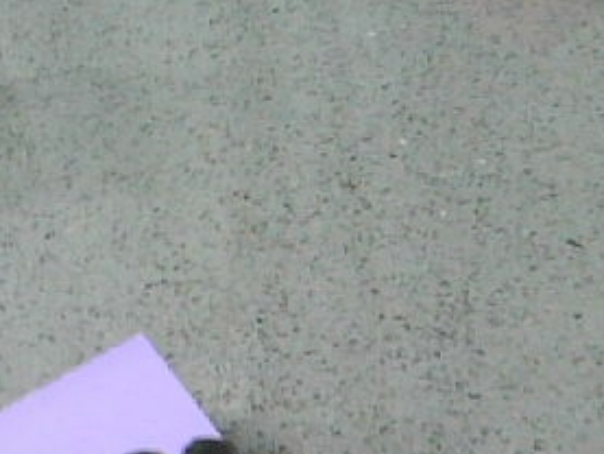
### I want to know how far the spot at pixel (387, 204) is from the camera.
0.423 meters

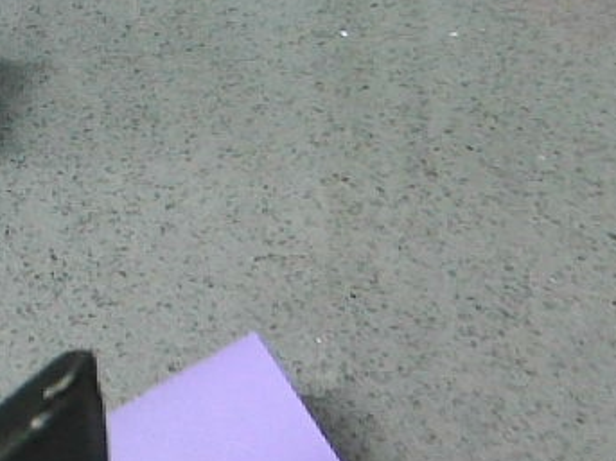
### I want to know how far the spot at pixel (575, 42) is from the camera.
0.451 meters

